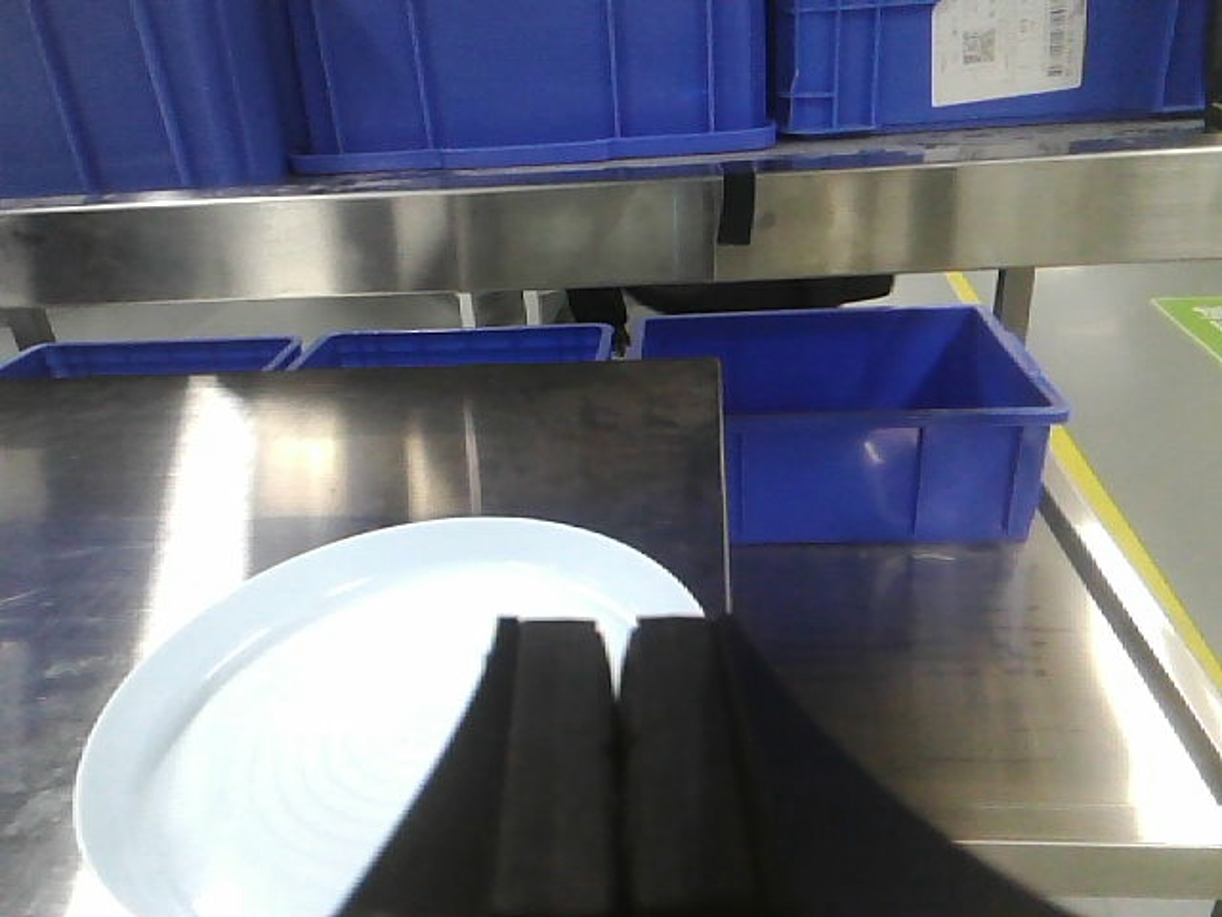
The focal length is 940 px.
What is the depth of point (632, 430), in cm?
47.5
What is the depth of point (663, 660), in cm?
10.2
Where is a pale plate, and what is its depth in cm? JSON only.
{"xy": [260, 753], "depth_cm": 29.3}
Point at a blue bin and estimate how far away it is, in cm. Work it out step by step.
Pixel: (863, 65)
Edge pixels: (776, 67), (1203, 67)
Size in the image = 1203 - 776 = 427 px
Real size ≈ 28.6 cm
Depth = focal length × real size / size in the image = 940 × 28.6 / 427 = 63.0 cm
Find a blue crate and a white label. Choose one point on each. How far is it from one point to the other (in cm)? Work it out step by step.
Blue crate: pixel (884, 425), depth ≈ 102.2 cm
White label: pixel (999, 48), depth ≈ 65.6 cm
Offset across the image ≈ 26.1 cm
Depth offset = 102.2 - 65.6 = 36.6 cm
Straight-line distance = √(offset across the image² + depth offset²) = √(26.1² + 36.6²) = 45.0 cm
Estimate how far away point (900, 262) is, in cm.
52.5
